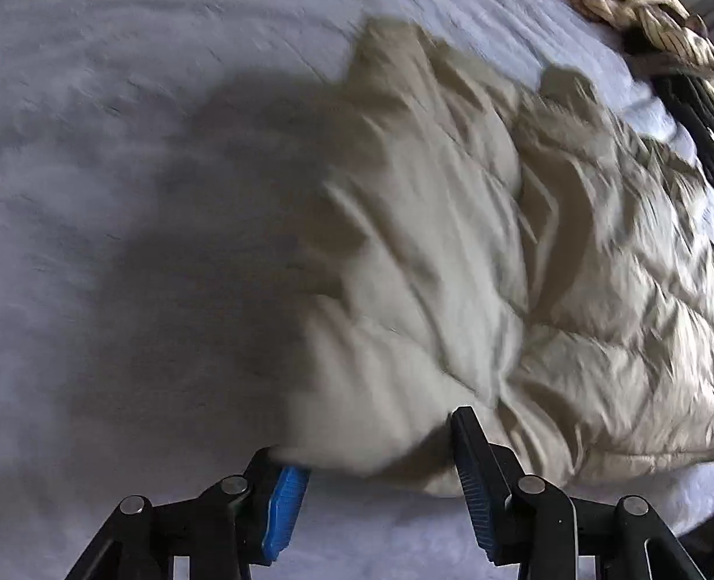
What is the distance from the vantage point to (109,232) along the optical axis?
166 mm

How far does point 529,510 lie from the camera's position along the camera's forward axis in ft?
0.195

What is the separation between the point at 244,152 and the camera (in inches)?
7.83

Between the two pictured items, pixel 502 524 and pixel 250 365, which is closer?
pixel 502 524

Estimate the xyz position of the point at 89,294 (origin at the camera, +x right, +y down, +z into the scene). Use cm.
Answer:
(-14.9, -0.2, 15.7)

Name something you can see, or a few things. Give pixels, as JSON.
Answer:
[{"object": "lavender bedspread", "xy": [92, 131]}]

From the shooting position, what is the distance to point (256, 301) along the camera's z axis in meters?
0.187

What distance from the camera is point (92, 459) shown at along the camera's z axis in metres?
0.141

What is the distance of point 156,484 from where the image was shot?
149 millimetres

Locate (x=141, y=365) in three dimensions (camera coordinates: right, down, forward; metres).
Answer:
(-0.115, 0.037, 0.162)

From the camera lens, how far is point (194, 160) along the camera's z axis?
18.8 cm

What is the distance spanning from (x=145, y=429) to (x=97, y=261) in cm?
9.6

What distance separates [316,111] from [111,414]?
0.723ft

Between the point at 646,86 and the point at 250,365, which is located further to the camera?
the point at 646,86

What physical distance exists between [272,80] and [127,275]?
0.155 meters

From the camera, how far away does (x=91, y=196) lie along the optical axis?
164 mm

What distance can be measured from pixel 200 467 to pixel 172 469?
0.66 inches

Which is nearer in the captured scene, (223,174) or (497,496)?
(497,496)
